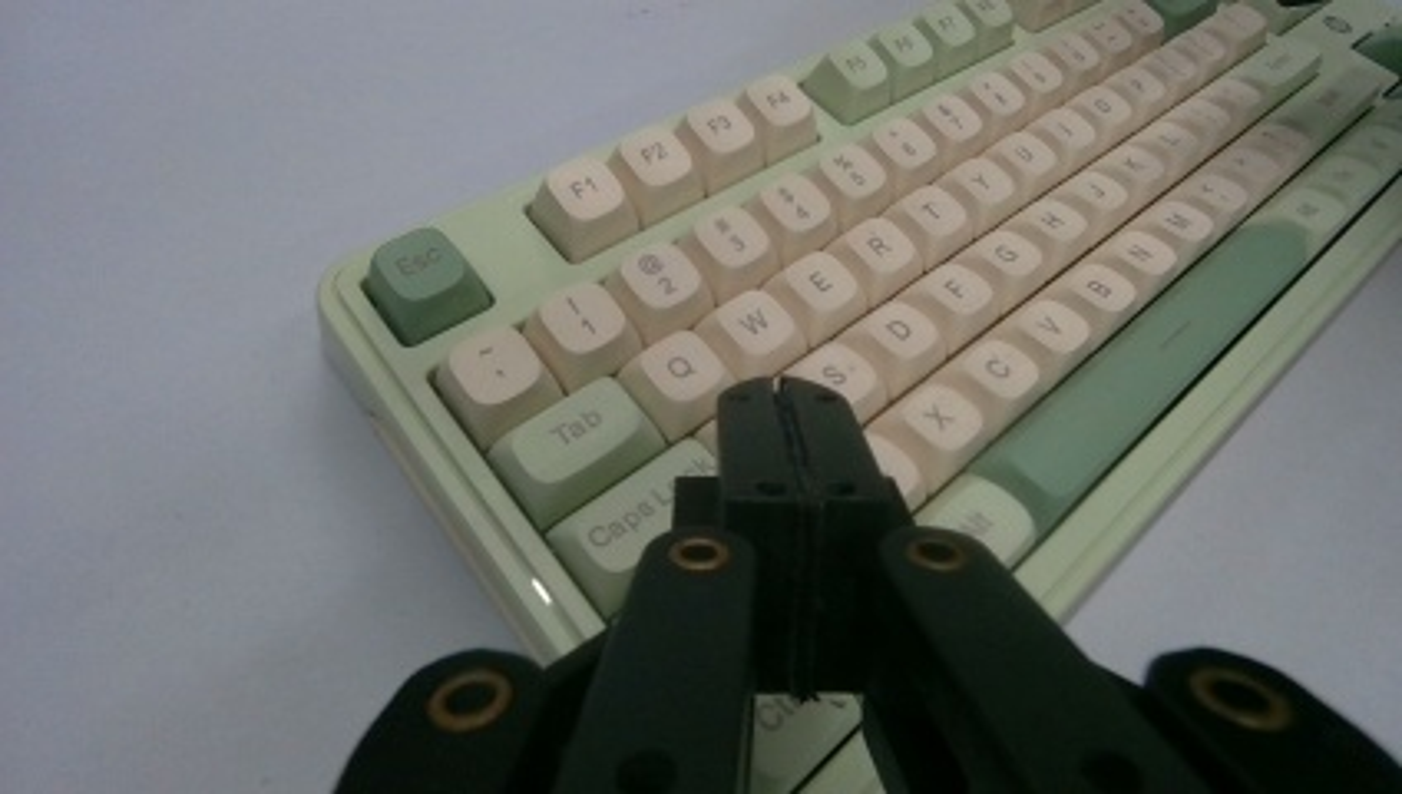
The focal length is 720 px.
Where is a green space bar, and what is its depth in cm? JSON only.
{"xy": [1059, 451], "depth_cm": 13.7}
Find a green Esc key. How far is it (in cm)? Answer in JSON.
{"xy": [424, 289], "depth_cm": 13.5}
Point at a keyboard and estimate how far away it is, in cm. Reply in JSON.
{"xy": [1023, 223], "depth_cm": 17.1}
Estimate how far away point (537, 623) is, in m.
0.116
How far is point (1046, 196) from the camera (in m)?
0.180
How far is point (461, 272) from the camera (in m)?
0.138
